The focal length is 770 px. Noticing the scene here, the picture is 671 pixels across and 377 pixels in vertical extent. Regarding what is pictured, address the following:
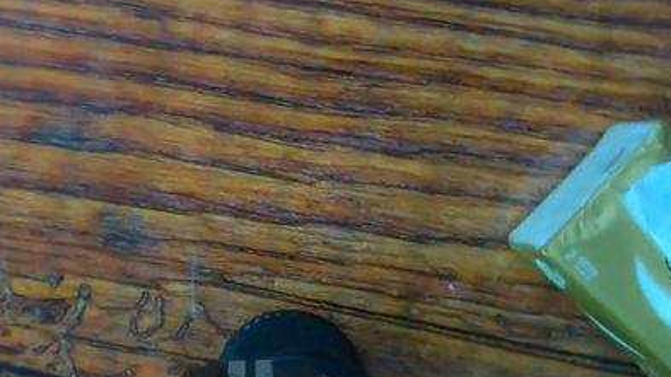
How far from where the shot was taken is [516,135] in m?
0.442

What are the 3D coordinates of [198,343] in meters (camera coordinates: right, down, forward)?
(-0.076, 0.087, 0.428)

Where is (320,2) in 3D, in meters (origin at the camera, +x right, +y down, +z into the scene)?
(-0.008, -0.103, 0.425)

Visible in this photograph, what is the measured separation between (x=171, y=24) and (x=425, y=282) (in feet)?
0.662

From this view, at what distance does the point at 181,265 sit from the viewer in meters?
0.424

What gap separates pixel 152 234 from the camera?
0.422 m

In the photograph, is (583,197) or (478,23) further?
(478,23)

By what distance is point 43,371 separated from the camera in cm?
41.9

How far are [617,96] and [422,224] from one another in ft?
0.426

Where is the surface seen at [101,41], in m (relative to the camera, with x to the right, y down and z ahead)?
(-0.128, -0.081, 0.412)

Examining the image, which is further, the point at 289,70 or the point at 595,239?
the point at 289,70

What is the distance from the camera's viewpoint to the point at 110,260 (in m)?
0.420

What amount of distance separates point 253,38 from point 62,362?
20.9 centimetres

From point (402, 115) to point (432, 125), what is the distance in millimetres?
18

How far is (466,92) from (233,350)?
19.1 cm

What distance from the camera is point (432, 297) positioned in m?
0.442

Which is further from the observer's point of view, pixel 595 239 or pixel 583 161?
pixel 583 161

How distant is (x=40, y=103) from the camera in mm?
410

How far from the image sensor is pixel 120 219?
1.374 ft

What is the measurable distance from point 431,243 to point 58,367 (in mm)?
218

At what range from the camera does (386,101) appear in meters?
0.432
